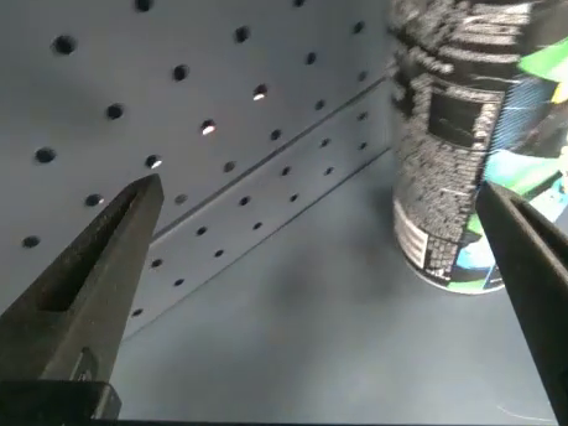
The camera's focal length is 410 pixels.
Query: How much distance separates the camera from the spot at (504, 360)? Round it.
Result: 18 centimeters
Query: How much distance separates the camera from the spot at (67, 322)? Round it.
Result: 8 centimeters
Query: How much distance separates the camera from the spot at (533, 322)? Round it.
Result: 10 centimeters
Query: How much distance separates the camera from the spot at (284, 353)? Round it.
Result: 20 centimeters
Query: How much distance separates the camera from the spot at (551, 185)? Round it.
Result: 15 centimeters
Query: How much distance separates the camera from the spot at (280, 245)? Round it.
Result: 23 centimeters
